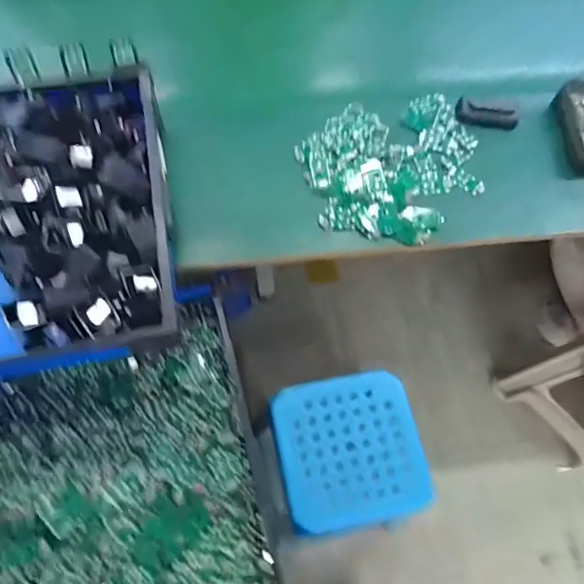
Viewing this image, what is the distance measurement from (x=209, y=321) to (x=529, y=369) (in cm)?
91.9

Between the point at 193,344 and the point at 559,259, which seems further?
the point at 559,259

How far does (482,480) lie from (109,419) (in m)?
1.08

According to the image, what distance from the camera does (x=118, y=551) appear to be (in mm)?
653

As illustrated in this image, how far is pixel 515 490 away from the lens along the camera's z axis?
127.5 cm

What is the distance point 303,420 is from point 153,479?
1.017 feet

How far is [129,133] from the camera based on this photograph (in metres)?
0.73

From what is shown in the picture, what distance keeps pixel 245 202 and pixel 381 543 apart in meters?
0.95

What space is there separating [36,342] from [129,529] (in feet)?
0.99

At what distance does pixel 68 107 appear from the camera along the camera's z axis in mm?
744

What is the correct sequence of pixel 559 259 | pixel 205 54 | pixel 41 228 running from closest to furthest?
pixel 41 228
pixel 205 54
pixel 559 259

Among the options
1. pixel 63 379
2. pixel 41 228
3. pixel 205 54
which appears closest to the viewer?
pixel 41 228

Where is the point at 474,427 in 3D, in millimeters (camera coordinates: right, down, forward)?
(535, 399, 1335)

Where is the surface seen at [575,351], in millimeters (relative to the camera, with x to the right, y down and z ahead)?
(675, 145, 1098)

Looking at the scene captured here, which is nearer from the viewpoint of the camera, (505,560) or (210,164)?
(210,164)

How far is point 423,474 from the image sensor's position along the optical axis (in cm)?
86.8

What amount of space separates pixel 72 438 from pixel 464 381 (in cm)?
107.1

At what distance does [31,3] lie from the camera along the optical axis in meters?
0.94

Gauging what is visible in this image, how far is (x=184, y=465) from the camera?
0.71 metres

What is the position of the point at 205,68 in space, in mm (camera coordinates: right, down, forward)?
(-183, -466, 1001)

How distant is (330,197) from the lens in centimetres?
76.0

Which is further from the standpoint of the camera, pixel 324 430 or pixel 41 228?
pixel 324 430

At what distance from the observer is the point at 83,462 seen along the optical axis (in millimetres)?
699
